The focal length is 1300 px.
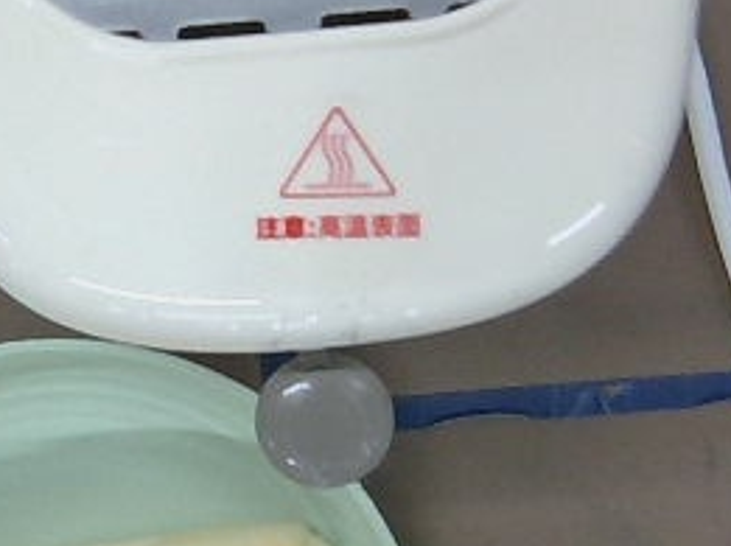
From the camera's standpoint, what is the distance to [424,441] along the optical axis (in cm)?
36.8

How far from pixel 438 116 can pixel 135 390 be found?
0.17m

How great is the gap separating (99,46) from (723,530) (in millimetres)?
257

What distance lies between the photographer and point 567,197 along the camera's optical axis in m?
0.20

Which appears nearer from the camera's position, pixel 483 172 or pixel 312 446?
pixel 483 172

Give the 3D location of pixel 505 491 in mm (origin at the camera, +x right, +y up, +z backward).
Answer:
(39, -61, -372)

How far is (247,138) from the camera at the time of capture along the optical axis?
19.5 cm

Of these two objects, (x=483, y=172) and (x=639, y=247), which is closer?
(x=483, y=172)

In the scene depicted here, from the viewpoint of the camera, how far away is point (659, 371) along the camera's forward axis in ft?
1.22

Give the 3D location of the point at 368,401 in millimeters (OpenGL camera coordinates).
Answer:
(0, -22, -224)

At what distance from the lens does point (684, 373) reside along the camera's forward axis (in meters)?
0.37

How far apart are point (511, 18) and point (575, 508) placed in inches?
8.19

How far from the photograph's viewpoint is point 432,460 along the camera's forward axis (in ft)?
1.21

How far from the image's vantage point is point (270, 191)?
7.73 inches

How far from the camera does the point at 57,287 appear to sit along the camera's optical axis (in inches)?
7.81

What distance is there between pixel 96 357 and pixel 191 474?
4.5cm

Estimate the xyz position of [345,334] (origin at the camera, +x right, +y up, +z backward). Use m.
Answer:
(-0.003, -0.010, -0.207)

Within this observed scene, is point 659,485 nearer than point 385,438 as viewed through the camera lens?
No

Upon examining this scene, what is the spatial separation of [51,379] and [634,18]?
197mm

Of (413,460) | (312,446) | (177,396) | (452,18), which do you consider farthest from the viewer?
(413,460)

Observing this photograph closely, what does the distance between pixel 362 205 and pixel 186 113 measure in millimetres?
30

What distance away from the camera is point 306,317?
0.20 metres

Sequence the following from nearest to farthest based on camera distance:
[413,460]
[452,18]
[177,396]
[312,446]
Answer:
1. [452,18]
2. [312,446]
3. [177,396]
4. [413,460]
